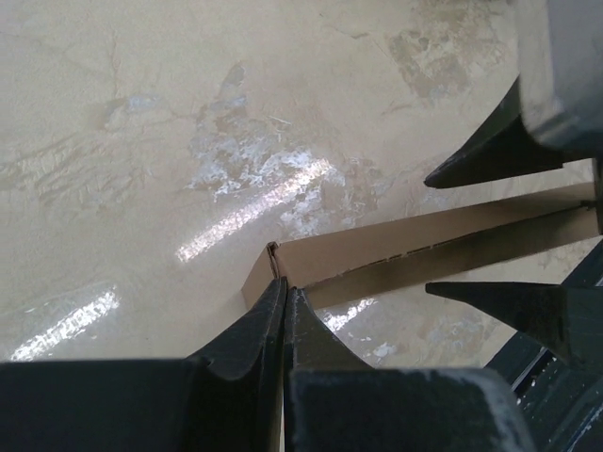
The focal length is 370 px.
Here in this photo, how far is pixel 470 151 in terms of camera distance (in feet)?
0.572

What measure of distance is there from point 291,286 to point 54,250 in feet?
0.646

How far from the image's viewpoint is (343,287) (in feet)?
0.567

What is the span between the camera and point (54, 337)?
0.786ft

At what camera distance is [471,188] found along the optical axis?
1.149ft

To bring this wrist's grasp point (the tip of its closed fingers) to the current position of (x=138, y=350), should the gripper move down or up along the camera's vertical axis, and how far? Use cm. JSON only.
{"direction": "down", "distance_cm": 5.9}

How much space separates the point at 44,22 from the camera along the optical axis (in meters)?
0.273

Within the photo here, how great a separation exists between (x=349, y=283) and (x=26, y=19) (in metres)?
0.307

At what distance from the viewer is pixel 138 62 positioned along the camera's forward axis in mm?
287

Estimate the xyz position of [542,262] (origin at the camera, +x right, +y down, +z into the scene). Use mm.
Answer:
(231, 33, 358)

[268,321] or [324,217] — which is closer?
[268,321]

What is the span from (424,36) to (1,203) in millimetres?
391

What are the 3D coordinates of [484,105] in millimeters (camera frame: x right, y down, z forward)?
(182, -126, 373)

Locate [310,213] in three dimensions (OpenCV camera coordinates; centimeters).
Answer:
(0.2, -1.3, 30.3)

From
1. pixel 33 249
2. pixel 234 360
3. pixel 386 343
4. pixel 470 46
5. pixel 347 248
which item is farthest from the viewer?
pixel 470 46

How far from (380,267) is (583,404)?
0.304m

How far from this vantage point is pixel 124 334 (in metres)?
0.251

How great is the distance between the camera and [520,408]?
1.044 ft

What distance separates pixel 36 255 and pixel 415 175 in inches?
11.94

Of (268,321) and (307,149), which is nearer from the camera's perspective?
(268,321)

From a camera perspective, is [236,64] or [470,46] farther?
[470,46]

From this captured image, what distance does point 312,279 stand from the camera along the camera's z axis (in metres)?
0.149

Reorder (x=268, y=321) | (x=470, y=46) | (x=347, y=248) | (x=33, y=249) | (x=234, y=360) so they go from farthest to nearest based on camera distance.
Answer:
(x=470, y=46) > (x=33, y=249) > (x=347, y=248) > (x=268, y=321) > (x=234, y=360)

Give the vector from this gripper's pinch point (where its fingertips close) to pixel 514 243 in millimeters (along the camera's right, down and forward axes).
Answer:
(122, -17, 52)

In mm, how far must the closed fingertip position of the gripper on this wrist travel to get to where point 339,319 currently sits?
156

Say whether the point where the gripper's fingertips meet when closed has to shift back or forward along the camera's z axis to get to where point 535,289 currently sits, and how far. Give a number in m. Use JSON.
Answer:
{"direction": "back", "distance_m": 0.022}

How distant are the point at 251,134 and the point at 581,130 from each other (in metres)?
0.268
